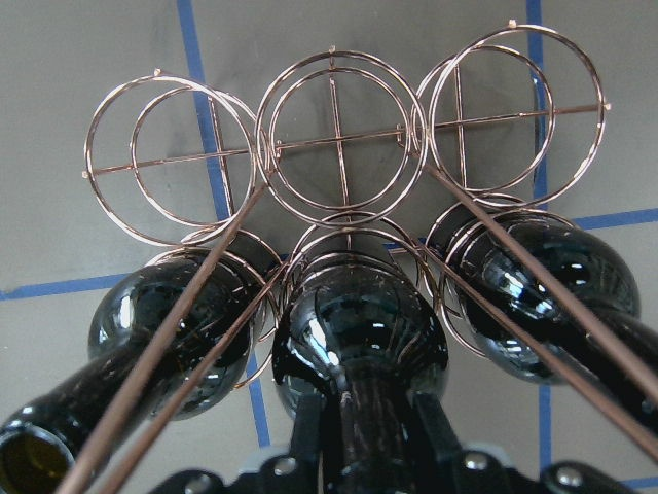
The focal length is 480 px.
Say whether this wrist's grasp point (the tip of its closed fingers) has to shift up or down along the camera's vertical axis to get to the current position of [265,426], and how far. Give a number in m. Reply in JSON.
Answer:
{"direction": "down", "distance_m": 0.096}

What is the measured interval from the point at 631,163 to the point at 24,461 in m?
0.39

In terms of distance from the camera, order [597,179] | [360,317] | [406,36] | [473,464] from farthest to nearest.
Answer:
[597,179], [406,36], [360,317], [473,464]

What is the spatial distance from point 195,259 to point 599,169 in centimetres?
29.6

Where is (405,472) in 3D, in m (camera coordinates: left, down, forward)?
(-0.017, 0.054, 0.112)

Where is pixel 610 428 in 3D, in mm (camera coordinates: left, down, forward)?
(-234, 157, 402)

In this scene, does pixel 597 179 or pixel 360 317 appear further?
pixel 597 179

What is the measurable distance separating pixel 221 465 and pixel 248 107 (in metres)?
0.30

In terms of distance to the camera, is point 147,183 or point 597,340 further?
point 147,183

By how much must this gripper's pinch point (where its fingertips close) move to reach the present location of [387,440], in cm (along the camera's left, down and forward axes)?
(-0.3, -0.9, -3.7)

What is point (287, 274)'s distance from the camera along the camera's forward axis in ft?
1.05

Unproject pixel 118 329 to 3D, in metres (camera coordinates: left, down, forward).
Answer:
(0.089, 0.035, 0.195)

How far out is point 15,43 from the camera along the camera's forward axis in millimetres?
335

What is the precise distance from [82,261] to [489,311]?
1.035 feet

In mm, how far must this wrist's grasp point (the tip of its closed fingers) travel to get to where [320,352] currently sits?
29

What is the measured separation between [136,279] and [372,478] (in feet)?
0.47

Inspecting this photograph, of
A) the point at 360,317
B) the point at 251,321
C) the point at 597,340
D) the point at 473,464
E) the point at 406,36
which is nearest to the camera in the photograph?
the point at 473,464

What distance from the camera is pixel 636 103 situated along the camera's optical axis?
339 mm

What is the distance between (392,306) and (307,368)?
0.04m

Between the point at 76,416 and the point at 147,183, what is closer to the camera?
the point at 76,416

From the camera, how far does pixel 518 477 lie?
10.5cm

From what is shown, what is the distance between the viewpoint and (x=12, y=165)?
35.6cm

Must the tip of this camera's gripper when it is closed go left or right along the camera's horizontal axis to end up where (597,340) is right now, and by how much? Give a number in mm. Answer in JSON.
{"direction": "right", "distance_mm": 74}

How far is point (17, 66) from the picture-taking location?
1.113 feet

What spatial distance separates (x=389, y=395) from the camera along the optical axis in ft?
0.47

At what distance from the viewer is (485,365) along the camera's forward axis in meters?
0.39

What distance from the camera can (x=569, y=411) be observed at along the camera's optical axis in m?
0.40
